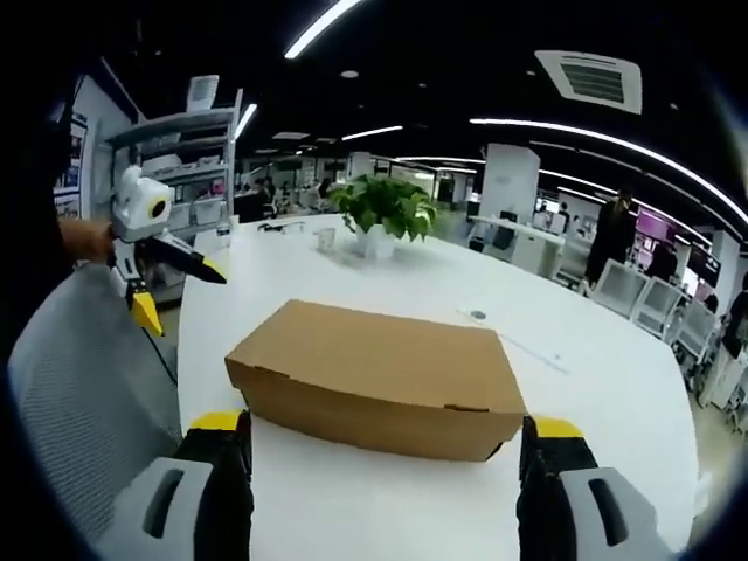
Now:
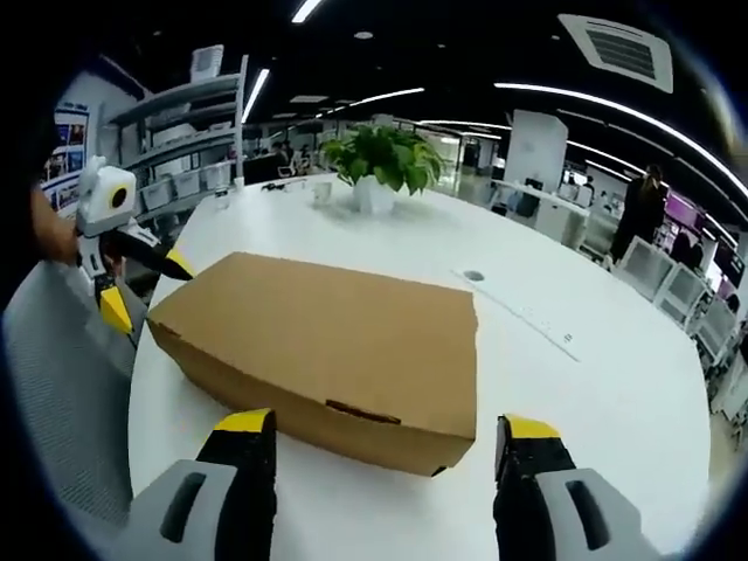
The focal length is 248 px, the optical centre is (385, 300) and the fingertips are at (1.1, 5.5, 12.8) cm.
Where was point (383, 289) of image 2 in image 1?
[423, 330]
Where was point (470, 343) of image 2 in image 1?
[502, 363]
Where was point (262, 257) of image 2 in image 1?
[317, 305]
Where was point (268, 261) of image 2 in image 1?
[323, 308]
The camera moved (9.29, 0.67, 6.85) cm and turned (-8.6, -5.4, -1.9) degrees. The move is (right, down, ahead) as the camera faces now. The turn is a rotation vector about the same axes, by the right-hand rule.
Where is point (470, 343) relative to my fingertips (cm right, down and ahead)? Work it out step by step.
Match in image 1: (502, 363)
Lens distortion: too large to triangulate
Estimated depth ≈ 16.8 cm
Right of the camera ≈ 6.1 cm
Down from the camera ≈ 3.0 cm
From the fingertips = (right, down, depth) − fingertips = (6.1, 3.0, 16.8) − (1.1, 5.5, 12.8) = (5.0, -2.5, 4.0) cm
Is that point where the fingertips would close? no
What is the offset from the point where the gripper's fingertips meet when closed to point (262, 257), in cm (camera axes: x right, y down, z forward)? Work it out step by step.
Match in image 1: (317, 305)
Lens distortion: too large to triangulate
Estimated depth ≈ 26.4 cm
Right of the camera ≈ -14.5 cm
Down from the camera ≈ -5.1 cm
From the fingertips = (right, down, depth) − fingertips = (-14.5, -5.1, 26.4) − (1.1, 5.5, 12.8) = (-15.6, -10.6, 13.6) cm
Is that point where the fingertips would close? no
